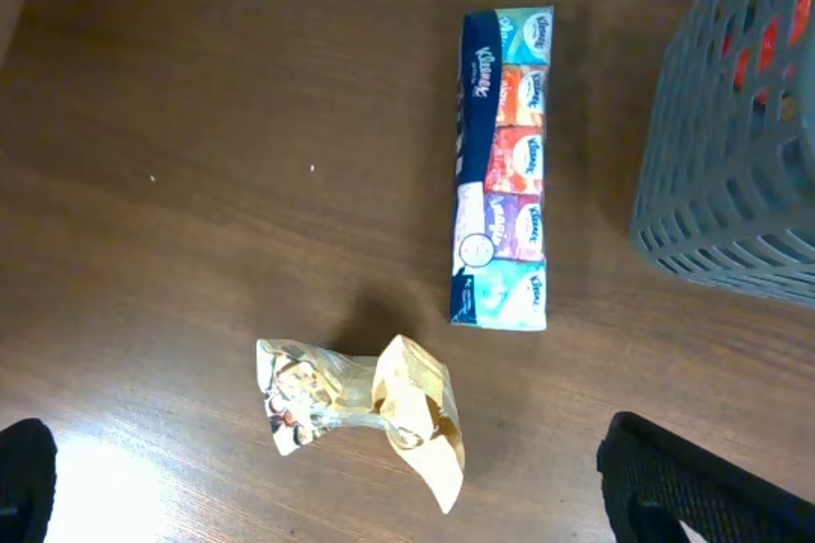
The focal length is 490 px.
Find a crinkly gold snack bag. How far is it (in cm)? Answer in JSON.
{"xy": [361, 411], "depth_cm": 38.1}
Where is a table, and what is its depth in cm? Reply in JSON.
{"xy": [172, 180], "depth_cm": 49.4}
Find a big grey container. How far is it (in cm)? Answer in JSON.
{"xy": [755, 151], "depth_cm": 21.6}
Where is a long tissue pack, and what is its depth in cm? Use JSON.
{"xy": [501, 166], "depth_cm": 39.1}
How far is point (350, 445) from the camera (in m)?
0.436
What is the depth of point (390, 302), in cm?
44.8
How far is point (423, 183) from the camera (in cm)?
45.8
